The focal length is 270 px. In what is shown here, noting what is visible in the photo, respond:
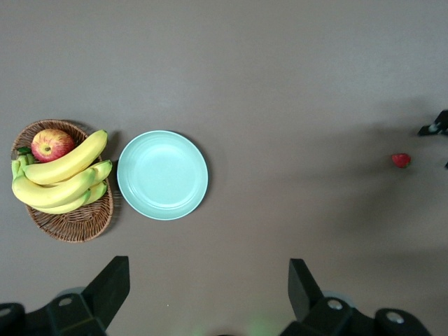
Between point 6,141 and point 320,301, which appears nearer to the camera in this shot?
point 320,301

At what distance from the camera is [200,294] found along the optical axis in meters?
0.67

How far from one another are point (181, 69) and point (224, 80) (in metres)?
0.09

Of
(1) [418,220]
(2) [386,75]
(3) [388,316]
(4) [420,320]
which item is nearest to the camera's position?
(3) [388,316]

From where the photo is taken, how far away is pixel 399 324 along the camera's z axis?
91 millimetres

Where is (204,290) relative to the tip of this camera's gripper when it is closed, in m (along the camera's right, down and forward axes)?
(-0.043, 0.233, 0.502)

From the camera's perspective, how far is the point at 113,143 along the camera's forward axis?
598 mm

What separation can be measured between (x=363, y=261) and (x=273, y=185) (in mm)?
281

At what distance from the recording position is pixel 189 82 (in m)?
0.56

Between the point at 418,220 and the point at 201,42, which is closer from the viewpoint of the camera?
the point at 201,42

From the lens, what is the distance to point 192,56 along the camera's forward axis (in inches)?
21.77

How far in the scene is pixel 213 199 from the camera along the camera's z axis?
24.25 inches

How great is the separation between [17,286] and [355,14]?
1.00 m

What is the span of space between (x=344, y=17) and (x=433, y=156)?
344 millimetres

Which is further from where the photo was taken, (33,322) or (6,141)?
(6,141)

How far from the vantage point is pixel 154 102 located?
1.889ft

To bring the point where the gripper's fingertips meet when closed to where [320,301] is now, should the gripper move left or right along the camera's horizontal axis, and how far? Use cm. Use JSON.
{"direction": "right", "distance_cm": 4.8}

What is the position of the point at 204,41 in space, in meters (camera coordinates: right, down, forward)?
(-0.043, -0.262, 0.546)

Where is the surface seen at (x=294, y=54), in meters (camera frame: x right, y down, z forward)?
(0.137, -0.234, 0.544)

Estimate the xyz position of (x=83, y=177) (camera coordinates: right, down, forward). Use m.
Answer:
(-0.273, 0.011, 0.517)

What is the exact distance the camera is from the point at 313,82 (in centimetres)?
55.3

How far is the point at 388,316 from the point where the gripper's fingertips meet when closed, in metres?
0.10

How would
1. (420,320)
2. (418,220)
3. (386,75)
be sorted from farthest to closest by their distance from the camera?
1. (420,320)
2. (418,220)
3. (386,75)

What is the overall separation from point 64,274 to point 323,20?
828 mm

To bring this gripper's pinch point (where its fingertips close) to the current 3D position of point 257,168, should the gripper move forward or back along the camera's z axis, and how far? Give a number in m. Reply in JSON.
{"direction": "forward", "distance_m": 0.432}

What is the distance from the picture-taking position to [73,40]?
0.56m

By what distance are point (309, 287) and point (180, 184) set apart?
508 millimetres
